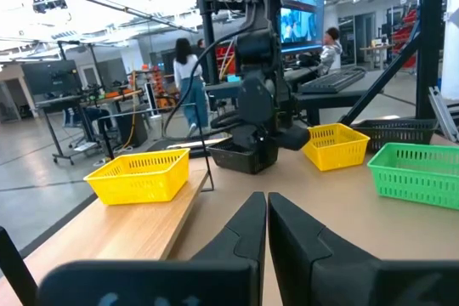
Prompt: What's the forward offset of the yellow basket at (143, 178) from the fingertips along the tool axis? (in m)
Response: 0.364 meters from the fingertips.

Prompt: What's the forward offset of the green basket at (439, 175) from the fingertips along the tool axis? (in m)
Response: 0.302 meters from the fingertips.

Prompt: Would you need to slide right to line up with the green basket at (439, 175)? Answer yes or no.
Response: yes

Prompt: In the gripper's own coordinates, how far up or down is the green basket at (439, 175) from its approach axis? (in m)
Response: In the tool frame, the vertical correction needed to align with the green basket at (439, 175) is 0.122 meters down.

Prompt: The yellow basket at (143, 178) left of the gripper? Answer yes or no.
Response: yes

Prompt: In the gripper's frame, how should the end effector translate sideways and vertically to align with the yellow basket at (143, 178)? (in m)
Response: You'd move 0.192 meters to the left and 0.155 meters down.

